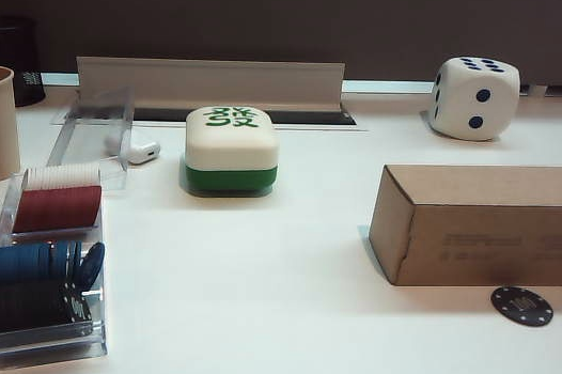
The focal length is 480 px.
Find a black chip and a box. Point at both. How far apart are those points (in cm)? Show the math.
Black chip: at (517, 304), depth ≈ 33.9 cm
Box: at (451, 226), depth ≈ 32.9 cm
Difference in the image plane ≈ 7.4 cm
Depth difference = 33.9 - 32.9 = 1.0 cm
Distance = sqrt(difference in the image plane^2 + depth difference^2) = sqrt(7.4^2 + 1.0^2) = 7.5 cm
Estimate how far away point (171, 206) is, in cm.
43.9
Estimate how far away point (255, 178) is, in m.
0.446
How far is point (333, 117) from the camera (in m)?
0.650
